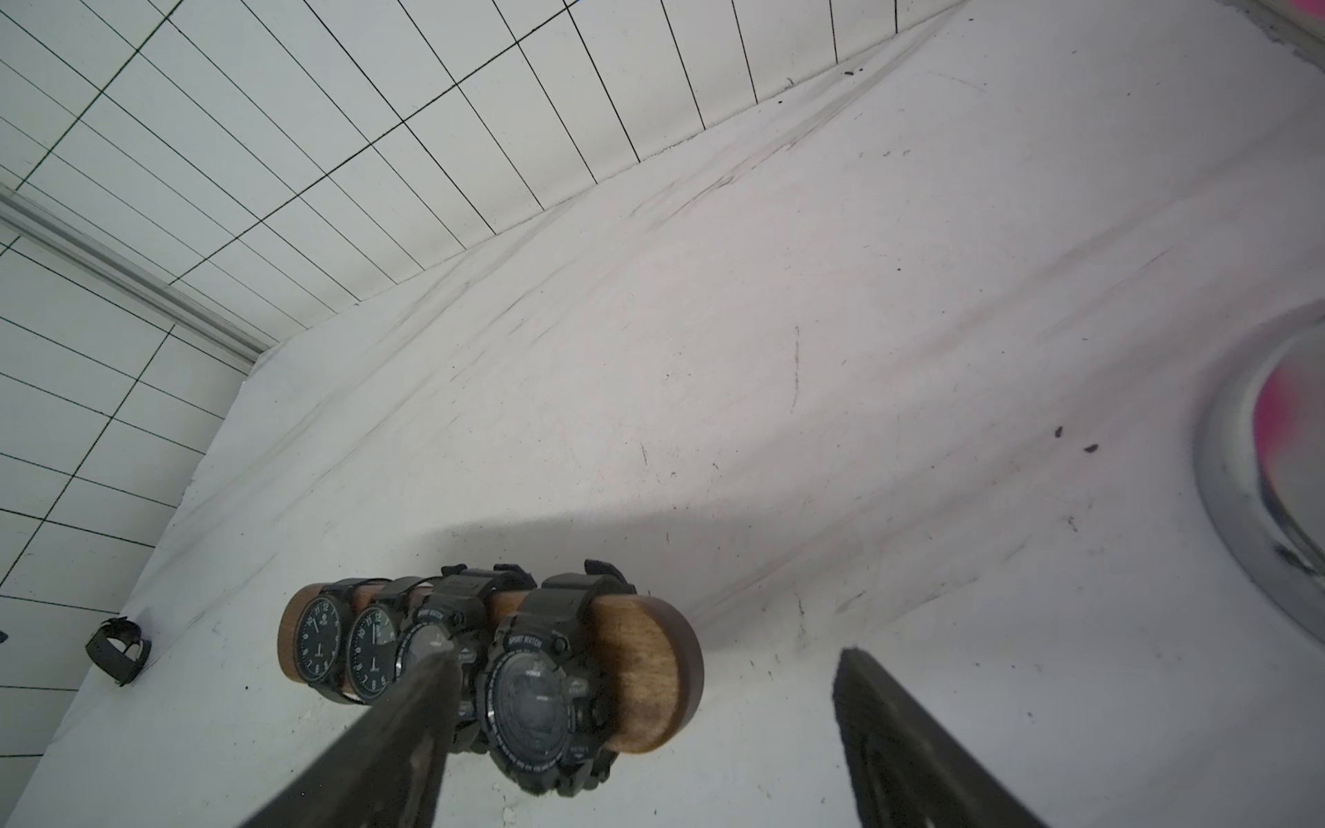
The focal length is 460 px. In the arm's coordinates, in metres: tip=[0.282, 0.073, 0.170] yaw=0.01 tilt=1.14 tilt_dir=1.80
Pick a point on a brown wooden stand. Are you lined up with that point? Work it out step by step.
Brown wooden stand: at (646, 645)
Spot straight below the gripper: (797, 732)
Error right in the image: about -0.035 m
Error up in the image: about 0.022 m
Image right, in the arm's axes = (cos(yaw), sin(yaw)) = (cos(0.01), sin(0.01)) = (1.000, 0.010)
Image up, in the arm's axes = (-sin(yaw), cos(yaw)) = (-0.010, 1.000)
Move = error right * image right + error up * image up = -0.035 * (1.000, 0.010) + 0.022 * (-0.010, 1.000) = (-0.035, 0.022) m
Goal = tip + move = (0.282, 0.073) + (-0.035, 0.022) = (0.247, 0.095) m
Length of the move = sqrt((-0.035)^2 + 0.022^2) = 0.041 m
Lined up (within 0.02 m)? 0.041 >= 0.02, so no
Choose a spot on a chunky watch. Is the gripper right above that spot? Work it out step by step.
Chunky watch: at (324, 619)
Spot straight below the gripper: (797, 732)
Error right in the image: about -0.227 m
Error up in the image: about 0.047 m
Image right, in the arm's axes = (cos(yaw), sin(yaw)) = (cos(0.01), sin(0.01)) = (1.000, 0.010)
Image up, in the arm's axes = (-sin(yaw), cos(yaw)) = (-0.010, 1.000)
Move = error right * image right + error up * image up = -0.227 * (1.000, 0.010) + 0.047 * (-0.010, 1.000) = (-0.227, 0.045) m
Goal = tip + move = (0.282, 0.073) + (-0.227, 0.045) = (0.055, 0.118) m
Length of the move = sqrt((-0.227)^2 + 0.045^2) = 0.231 m
Lined up (within 0.02 m)? 0.231 >= 0.02, so no
